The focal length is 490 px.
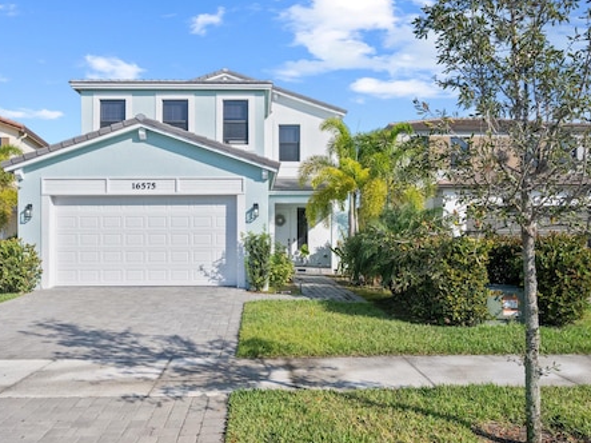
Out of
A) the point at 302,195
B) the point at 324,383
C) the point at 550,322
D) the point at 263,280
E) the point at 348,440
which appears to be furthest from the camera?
the point at 302,195

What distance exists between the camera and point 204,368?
244 inches

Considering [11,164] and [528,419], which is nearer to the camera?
[528,419]

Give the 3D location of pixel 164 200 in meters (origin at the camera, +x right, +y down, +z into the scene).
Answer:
(-3.63, -0.57, 13.48)

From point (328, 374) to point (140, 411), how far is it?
2313 mm

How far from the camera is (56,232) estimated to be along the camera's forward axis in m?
13.2

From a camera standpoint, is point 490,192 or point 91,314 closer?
point 490,192

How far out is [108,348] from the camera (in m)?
7.14

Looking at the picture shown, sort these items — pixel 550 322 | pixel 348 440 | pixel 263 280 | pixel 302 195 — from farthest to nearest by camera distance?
pixel 302 195
pixel 263 280
pixel 550 322
pixel 348 440

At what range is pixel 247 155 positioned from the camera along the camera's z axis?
44.0 feet

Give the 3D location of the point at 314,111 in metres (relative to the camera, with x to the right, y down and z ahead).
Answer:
(0.77, -4.76, 21.61)

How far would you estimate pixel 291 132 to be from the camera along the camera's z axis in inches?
845

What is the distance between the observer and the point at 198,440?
4.09 meters

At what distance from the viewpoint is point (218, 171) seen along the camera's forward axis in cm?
1350

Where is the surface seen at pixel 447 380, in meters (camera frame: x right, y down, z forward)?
(1.75, 1.84, 5.80)

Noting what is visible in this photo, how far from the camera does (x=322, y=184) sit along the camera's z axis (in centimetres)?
1745

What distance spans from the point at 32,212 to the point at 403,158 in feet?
33.0

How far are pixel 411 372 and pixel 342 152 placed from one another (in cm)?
1055

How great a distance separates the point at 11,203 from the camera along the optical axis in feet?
55.9

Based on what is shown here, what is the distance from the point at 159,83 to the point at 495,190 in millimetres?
16998

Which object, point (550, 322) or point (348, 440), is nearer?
point (348, 440)

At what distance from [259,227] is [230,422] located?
9.15 metres

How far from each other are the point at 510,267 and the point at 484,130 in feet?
21.4
